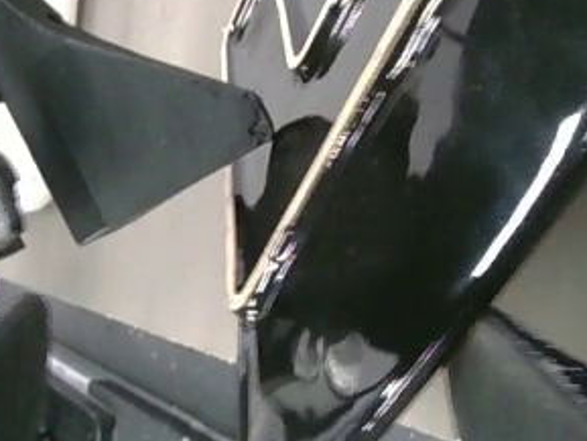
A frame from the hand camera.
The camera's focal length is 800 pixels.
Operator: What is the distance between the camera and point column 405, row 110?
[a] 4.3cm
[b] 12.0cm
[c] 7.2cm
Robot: b
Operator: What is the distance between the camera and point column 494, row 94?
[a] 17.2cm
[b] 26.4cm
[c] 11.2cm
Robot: c
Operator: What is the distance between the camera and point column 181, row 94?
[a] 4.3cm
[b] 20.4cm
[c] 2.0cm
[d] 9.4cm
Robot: b
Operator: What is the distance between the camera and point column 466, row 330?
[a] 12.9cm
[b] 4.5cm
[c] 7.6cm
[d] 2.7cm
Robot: a
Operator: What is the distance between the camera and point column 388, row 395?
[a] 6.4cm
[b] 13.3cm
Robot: b
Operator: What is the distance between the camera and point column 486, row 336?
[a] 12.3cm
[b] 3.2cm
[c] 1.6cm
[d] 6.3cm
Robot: a
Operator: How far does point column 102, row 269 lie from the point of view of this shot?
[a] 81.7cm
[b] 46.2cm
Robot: b
